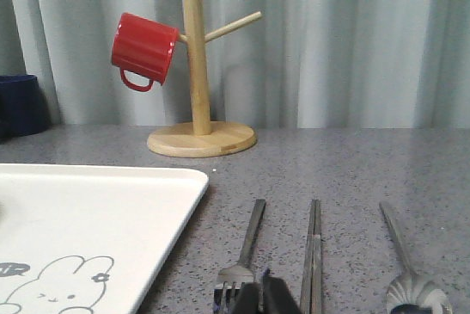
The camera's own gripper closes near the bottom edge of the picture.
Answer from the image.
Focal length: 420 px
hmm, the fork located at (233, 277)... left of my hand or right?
left
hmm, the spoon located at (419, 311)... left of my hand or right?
right
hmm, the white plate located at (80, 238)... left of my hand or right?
left
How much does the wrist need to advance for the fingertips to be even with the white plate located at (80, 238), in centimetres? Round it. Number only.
21
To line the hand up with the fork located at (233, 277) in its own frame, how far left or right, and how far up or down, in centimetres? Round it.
left: 2; down: 7
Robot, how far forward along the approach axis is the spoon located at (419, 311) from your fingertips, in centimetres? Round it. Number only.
11
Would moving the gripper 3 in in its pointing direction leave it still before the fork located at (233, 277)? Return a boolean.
true
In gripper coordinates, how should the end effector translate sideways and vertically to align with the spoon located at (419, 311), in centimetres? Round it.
right: 9; down: 8
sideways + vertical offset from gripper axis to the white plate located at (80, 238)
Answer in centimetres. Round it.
left: 15; down: 8
